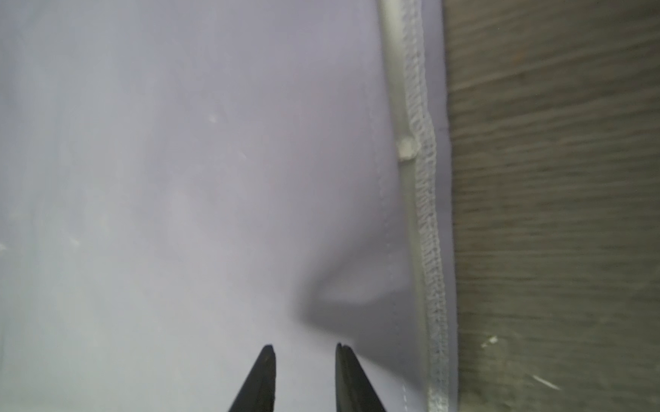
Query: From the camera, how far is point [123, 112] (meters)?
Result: 0.121 meters
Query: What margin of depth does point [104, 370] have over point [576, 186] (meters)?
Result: 0.077 meters
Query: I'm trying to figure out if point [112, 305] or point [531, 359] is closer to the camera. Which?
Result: point [531, 359]
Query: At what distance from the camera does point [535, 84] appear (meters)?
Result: 0.079 meters
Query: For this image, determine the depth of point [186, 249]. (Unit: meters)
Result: 0.118 meters
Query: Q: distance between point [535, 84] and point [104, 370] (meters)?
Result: 0.263 meters
